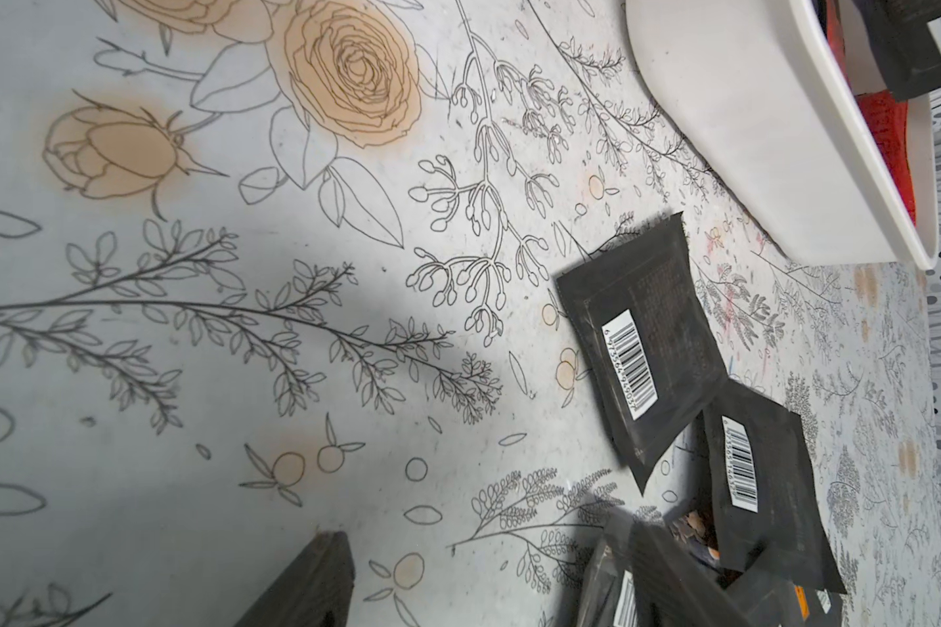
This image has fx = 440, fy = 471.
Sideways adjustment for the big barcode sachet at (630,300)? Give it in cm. 5.7 cm right
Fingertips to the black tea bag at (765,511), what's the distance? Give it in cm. 17.0 cm
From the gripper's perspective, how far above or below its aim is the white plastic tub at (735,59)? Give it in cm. 8.7 cm up
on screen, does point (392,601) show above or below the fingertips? below
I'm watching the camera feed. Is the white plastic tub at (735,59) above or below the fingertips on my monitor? above
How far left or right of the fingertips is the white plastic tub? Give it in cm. 9.4 cm right
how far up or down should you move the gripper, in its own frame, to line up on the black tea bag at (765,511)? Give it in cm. 8.3 cm down
